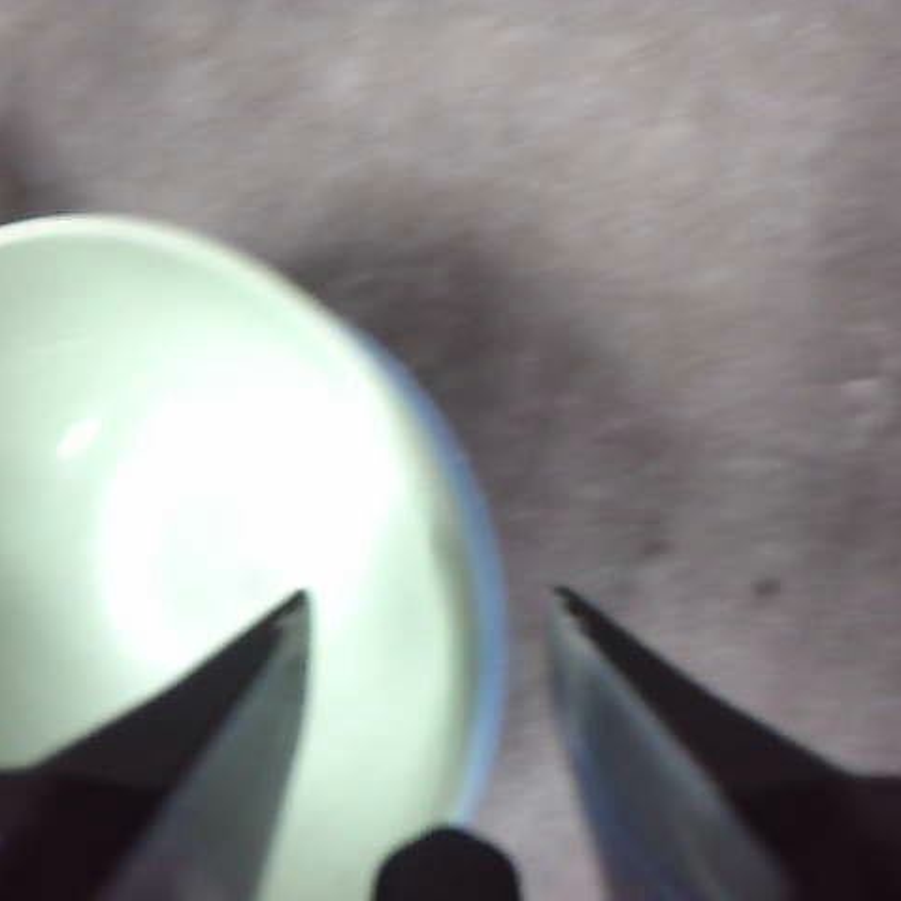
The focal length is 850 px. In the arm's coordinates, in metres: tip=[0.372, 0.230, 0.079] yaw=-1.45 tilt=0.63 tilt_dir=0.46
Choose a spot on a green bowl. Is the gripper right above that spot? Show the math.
Green bowl: pixel (98, 562)
Where the gripper would land: (448, 612)
Gap right in the picture: about -0.091 m
Gap up in the picture: about 0.011 m
Picture right, in the arm's axes = (cos(yaw), sin(yaw)) = (cos(-1.45), sin(-1.45)) = (0.121, -0.993)
Picture up, in the arm's axes = (-sin(yaw), cos(yaw)) = (0.993, 0.121)
Move = gap right * picture right + gap up * picture up = -0.091 * (0.121, -0.993) + 0.011 * (0.993, 0.121) = (0.000, 0.092) m
Goal = tip + move = (0.372, 0.230) + (0.000, 0.092) = (0.372, 0.322) m
Length of the move = sqrt(0.000^2 + 0.092^2) = 0.092 m
Lined up (within 0.02 m)? 0.092 >= 0.02, so no
